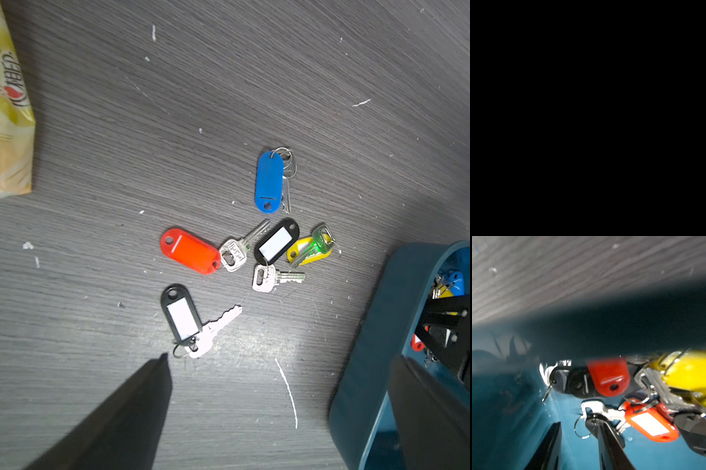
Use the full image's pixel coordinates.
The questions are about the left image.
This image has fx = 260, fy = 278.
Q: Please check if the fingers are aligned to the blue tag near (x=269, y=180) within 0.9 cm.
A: No
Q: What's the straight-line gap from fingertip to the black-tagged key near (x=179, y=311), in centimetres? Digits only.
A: 14
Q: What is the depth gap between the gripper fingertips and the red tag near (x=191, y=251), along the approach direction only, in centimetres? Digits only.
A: 11
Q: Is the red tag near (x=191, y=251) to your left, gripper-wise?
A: Yes
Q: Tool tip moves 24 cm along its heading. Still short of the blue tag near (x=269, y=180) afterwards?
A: No
